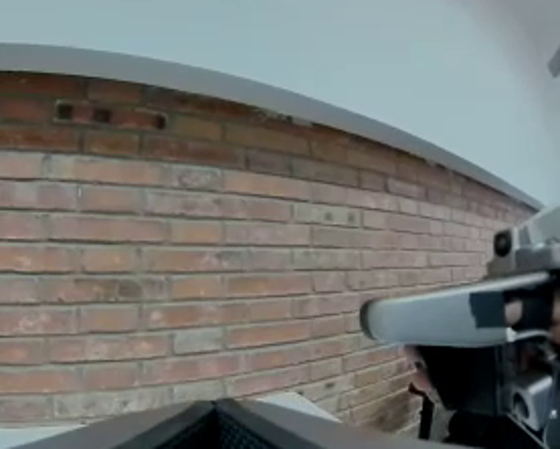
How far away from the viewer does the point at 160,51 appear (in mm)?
463

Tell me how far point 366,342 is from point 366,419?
26.3 centimetres

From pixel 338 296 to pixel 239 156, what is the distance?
443 millimetres

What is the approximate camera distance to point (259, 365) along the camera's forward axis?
656mm

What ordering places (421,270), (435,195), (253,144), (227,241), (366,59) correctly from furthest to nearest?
(435,195) → (421,270) → (366,59) → (253,144) → (227,241)

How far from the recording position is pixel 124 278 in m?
0.515

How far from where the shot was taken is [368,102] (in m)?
0.751

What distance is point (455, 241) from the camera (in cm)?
121.8

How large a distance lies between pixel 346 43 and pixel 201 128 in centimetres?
43.5

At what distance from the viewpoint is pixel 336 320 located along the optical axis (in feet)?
2.629

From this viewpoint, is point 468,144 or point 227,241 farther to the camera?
point 468,144

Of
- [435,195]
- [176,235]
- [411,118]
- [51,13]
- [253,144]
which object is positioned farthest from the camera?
[435,195]

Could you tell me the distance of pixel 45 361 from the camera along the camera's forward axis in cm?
40.9

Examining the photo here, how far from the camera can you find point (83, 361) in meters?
0.450

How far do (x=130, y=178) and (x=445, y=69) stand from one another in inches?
45.70

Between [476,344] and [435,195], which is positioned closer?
[476,344]

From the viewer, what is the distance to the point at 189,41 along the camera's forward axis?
1.625 feet

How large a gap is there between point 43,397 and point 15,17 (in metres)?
0.667

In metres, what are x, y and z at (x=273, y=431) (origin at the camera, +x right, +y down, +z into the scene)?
(0.000, 0.060, 0.077)

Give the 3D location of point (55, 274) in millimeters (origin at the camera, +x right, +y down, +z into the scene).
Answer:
(-396, 82, 445)

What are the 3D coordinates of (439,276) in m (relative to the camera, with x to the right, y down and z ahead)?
(0.611, 0.183, 1.124)

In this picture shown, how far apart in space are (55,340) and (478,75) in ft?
5.947

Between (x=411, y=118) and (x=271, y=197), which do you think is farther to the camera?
(x=411, y=118)
